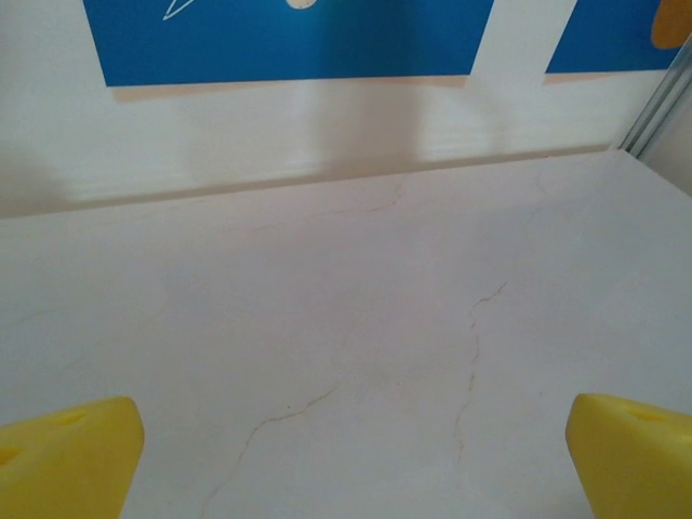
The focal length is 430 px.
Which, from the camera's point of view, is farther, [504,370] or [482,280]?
[482,280]

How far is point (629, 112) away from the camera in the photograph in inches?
27.90

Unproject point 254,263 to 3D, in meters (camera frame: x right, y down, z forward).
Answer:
(-0.095, 0.005, 0.437)

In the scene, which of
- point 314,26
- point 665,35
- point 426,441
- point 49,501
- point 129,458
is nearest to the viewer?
point 49,501

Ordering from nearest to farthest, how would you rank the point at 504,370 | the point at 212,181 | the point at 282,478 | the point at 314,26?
1. the point at 282,478
2. the point at 504,370
3. the point at 314,26
4. the point at 212,181

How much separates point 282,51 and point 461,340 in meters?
0.34

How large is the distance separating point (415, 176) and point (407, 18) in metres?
0.20

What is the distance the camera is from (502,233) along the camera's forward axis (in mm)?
524

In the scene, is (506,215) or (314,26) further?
(506,215)

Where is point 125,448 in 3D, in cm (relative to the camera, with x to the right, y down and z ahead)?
(-4.6, 3.9, 8.7)

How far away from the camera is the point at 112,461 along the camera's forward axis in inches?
3.25

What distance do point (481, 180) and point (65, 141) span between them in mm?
508

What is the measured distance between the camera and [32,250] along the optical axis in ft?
1.35

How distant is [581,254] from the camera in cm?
51.4

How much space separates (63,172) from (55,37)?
0.445 ft

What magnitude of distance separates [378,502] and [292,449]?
0.233ft

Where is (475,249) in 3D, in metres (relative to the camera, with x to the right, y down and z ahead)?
(0.150, -0.011, 0.496)

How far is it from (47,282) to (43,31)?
0.22 metres

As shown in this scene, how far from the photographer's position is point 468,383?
369mm

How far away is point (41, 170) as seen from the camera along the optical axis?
432 mm

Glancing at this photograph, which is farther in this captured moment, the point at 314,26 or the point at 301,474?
the point at 314,26

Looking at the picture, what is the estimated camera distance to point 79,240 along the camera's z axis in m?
0.43

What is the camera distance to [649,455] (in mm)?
69
